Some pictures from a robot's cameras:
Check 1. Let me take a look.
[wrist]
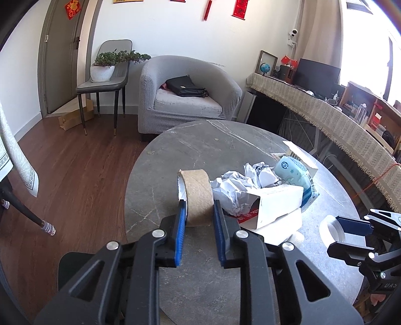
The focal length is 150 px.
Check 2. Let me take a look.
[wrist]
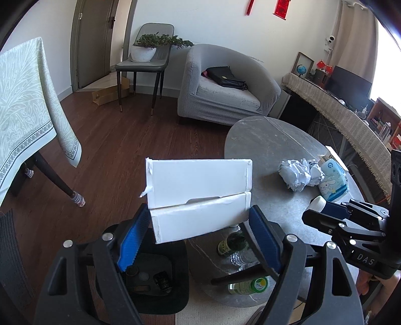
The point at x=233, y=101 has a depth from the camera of 99 centimetres.
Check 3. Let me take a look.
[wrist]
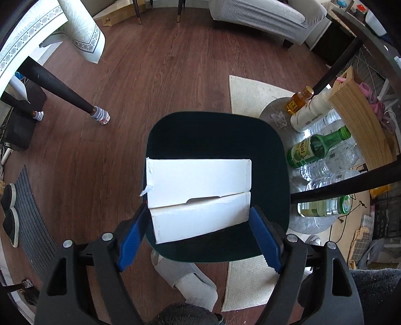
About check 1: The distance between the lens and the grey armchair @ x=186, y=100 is 99 centimetres.
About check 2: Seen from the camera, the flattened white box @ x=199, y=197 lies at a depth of 10 centimetres.
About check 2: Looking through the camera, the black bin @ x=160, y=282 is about 44 centimetres away.
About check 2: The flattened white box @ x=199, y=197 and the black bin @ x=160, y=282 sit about 56 centimetres from each other.
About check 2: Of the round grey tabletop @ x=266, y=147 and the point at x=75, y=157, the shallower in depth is the round grey tabletop @ x=266, y=147.
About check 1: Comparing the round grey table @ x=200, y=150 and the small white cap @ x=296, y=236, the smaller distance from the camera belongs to the small white cap.
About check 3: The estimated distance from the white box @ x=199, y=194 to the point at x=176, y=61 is 74 centimetres.
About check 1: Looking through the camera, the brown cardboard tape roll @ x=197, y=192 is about 11 centimetres away.
